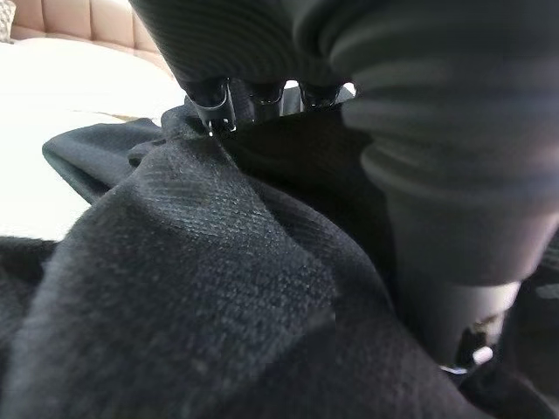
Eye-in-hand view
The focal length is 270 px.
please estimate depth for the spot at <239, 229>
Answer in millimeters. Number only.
72
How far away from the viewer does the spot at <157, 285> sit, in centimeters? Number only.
6
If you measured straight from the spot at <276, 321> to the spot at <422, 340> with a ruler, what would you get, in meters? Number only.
0.04
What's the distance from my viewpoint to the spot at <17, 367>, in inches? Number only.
2
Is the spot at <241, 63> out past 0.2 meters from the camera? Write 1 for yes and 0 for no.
0
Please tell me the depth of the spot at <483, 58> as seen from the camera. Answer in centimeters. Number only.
4
